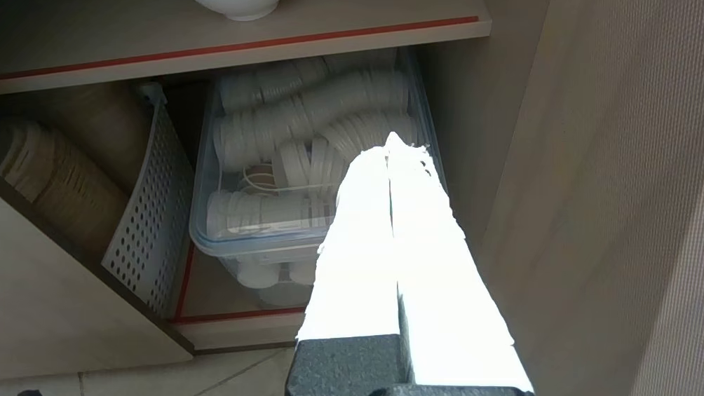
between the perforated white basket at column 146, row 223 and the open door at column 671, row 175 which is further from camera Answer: The perforated white basket
